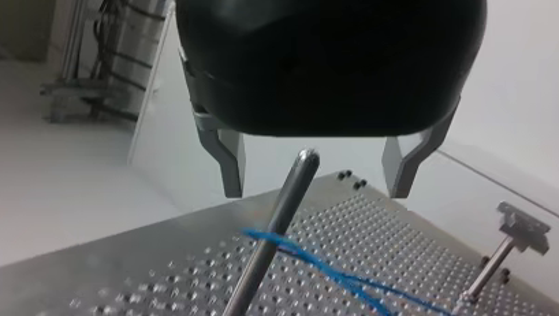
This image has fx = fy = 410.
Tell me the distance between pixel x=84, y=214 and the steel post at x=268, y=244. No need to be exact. roughly 128 cm
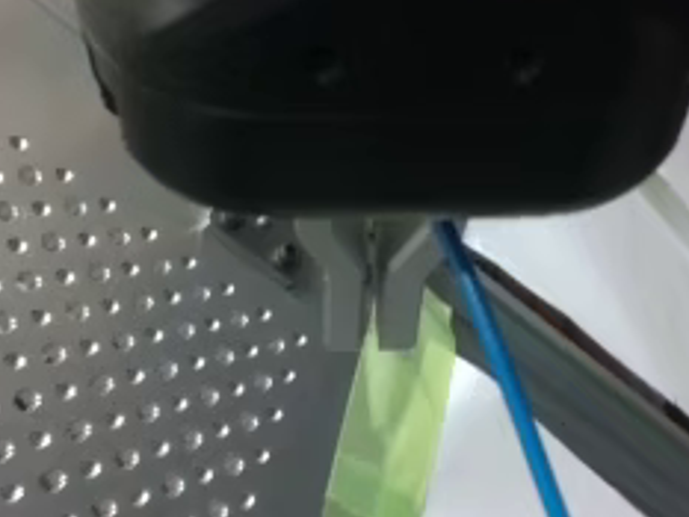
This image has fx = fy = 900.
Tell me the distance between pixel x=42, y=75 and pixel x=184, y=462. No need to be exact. roughly 17 cm
